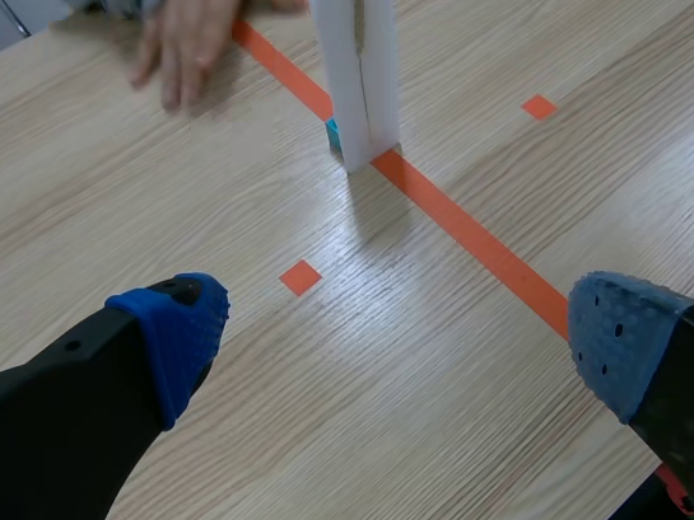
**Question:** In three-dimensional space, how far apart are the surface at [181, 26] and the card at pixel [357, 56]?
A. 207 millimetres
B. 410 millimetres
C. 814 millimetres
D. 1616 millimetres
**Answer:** A.

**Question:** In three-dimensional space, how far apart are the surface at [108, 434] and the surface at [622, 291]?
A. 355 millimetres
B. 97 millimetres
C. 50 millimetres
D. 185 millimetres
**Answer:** B.

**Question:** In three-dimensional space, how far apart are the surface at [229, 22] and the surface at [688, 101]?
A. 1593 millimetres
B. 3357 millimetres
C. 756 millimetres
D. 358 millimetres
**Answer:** D.

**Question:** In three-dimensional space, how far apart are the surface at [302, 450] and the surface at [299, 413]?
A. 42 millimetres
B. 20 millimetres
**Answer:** B.

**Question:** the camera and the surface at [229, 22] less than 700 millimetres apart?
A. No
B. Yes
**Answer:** B.

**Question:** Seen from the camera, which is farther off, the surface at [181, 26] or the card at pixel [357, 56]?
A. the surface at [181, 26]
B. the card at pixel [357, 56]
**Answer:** A.

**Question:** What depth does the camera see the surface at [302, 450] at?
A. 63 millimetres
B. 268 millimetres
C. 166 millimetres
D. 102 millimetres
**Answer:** B.

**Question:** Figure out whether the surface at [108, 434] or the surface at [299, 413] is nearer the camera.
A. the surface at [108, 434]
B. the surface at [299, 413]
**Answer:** A.

